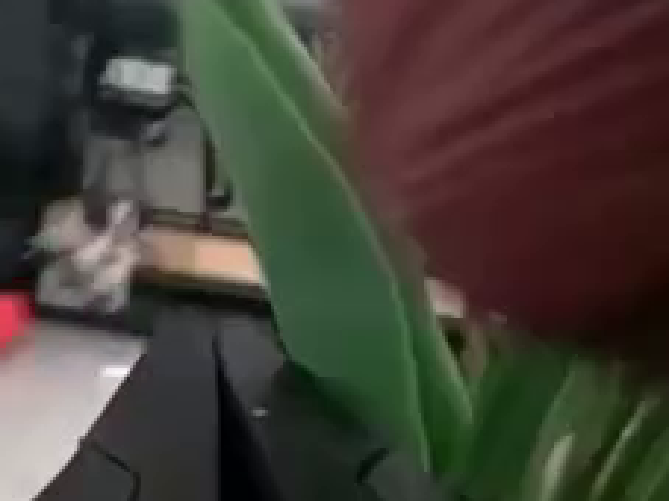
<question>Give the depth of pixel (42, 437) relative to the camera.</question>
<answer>approximately 0.481 m</answer>
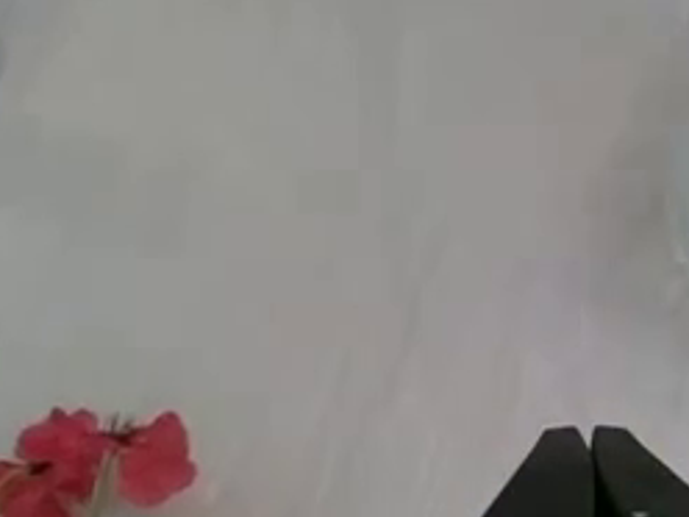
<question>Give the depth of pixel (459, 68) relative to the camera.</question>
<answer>approximately 0.315 m</answer>
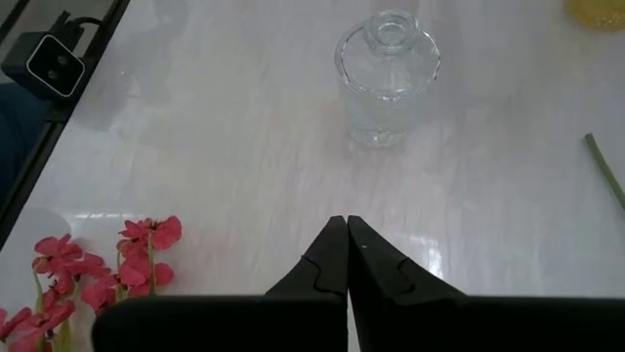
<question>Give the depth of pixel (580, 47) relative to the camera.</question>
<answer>approximately 0.292 m</answer>
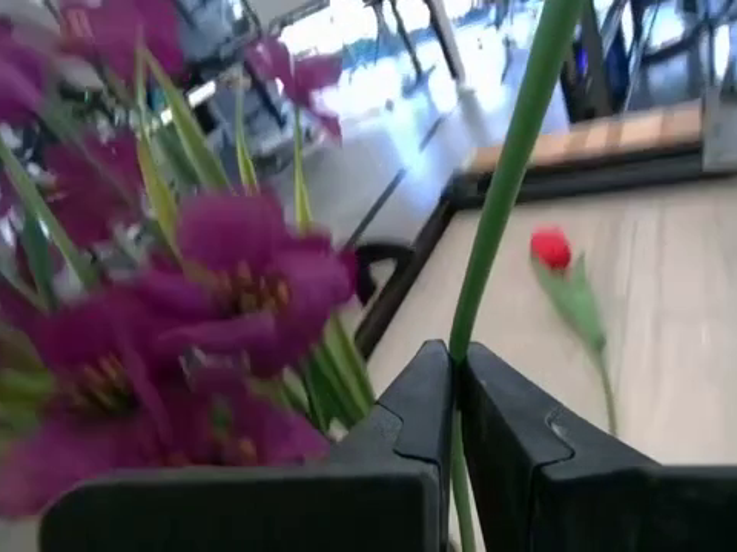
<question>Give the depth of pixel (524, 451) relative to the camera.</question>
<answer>approximately 0.060 m</answer>
